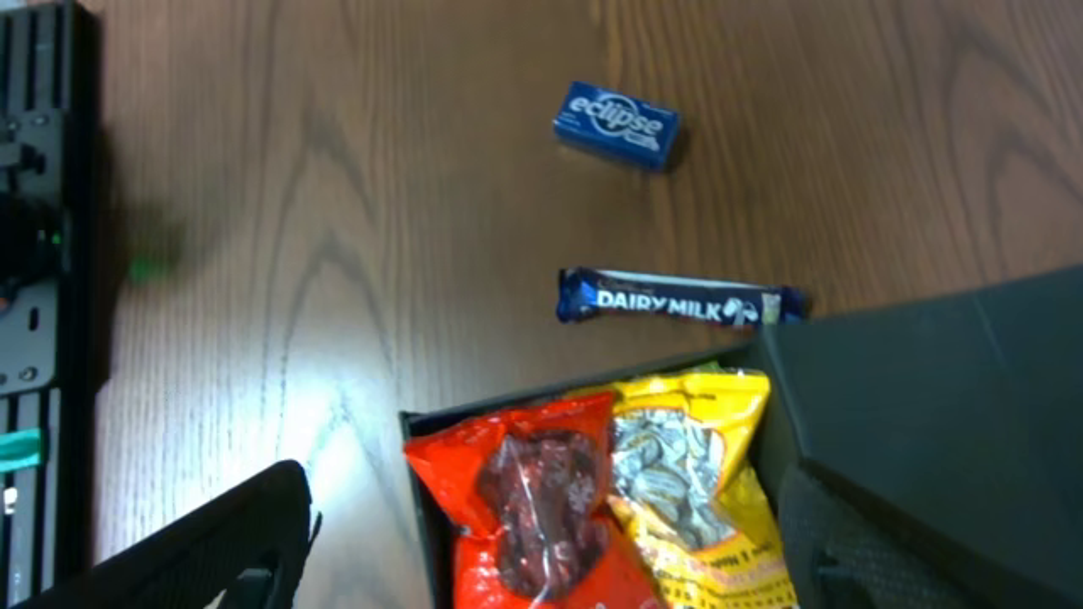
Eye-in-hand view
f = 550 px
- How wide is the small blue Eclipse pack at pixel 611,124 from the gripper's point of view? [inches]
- 1.6 inches
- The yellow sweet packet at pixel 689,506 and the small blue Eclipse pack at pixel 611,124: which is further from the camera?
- the small blue Eclipse pack
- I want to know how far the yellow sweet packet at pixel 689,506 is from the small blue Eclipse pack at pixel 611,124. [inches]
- 9.4 inches
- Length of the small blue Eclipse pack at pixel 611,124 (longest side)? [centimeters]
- 7.5 centimeters
